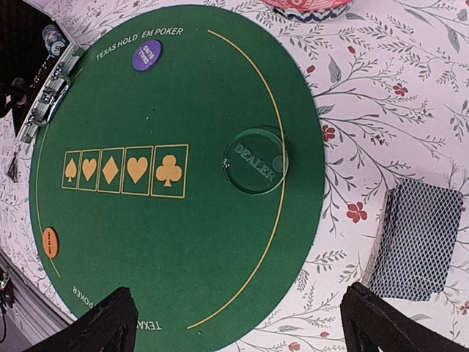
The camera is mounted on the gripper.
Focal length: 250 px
- Does the orange marker disc at pixel 49,236 appear on the left or right relative to the tool tip?
- I'm going with left.
- How far ahead of the fingertips is the orange marker disc at pixel 49,236, measured along the gripper's pointing direction?
- 7.1in along the approach axis.
